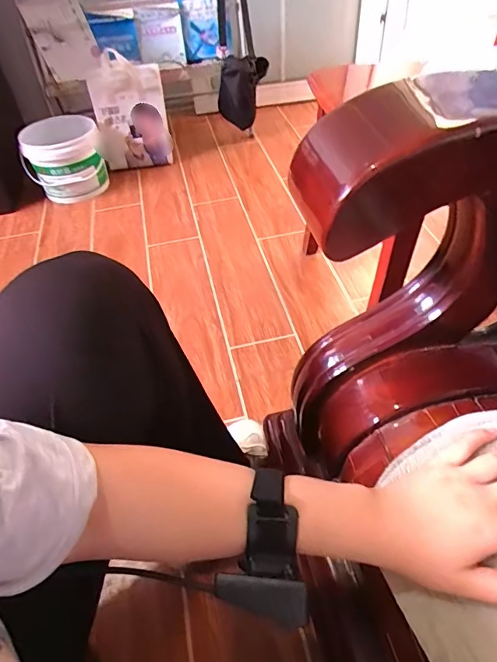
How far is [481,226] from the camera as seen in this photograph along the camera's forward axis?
1.135 feet

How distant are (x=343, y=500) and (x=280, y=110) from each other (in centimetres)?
159.9

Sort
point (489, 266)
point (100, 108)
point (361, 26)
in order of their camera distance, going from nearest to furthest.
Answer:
point (489, 266) → point (100, 108) → point (361, 26)

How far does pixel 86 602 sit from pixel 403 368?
375 mm

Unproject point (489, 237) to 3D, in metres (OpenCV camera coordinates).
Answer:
(0.194, -0.075, 0.351)

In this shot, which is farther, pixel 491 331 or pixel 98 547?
pixel 491 331

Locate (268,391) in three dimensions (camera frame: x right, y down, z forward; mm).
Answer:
(38, 115, 829)

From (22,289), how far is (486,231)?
386 mm

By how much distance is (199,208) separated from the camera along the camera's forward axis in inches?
51.47

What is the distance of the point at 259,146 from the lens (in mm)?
1644

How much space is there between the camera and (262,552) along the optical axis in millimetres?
317

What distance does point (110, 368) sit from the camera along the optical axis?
1.334 feet

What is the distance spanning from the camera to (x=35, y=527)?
0.855 ft

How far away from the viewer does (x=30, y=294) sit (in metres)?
0.372

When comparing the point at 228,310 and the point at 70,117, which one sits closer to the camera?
the point at 228,310

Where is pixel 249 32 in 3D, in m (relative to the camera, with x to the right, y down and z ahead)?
(0.004, -0.990, 1.440)

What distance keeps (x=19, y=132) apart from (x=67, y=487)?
1.429 metres

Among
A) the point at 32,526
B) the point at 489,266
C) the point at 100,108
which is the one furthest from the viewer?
the point at 100,108

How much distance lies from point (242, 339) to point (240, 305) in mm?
101

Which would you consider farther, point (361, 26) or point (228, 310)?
point (361, 26)

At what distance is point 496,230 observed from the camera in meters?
0.348

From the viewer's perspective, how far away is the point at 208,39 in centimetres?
139.1

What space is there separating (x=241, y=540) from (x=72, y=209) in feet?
4.276
